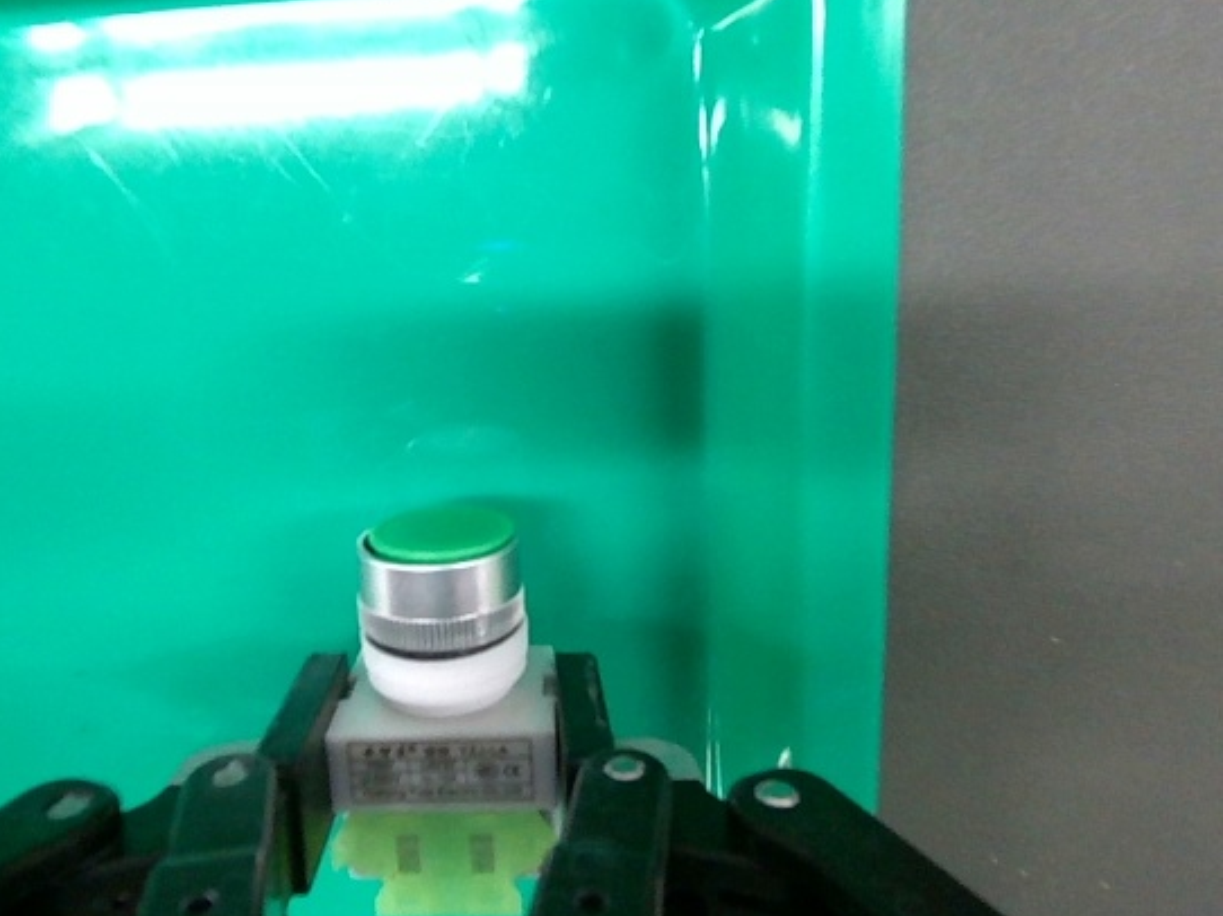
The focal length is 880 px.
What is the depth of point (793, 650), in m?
0.148
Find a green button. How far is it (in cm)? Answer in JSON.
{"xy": [438, 535], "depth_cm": 14.5}
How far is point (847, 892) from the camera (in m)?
0.091
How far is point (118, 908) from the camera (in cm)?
10.5
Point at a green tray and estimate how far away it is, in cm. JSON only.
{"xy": [242, 210], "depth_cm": 16.0}
